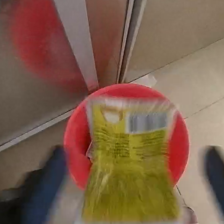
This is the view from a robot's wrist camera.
### Compute the depth of point x=43, y=138 in camera coordinates.
[A] 167 mm
[B] 396 mm
[C] 609 mm
[D] 257 mm
C

### In terms of distance from the camera, does point x=20, y=213 exceed point x=191, y=173?
[A] No
[B] Yes
A

### How far off is point x=39, y=154 from whoever took this picture?
[A] 2307 mm
[B] 1473 mm
[C] 941 mm
[D] 601 mm
D

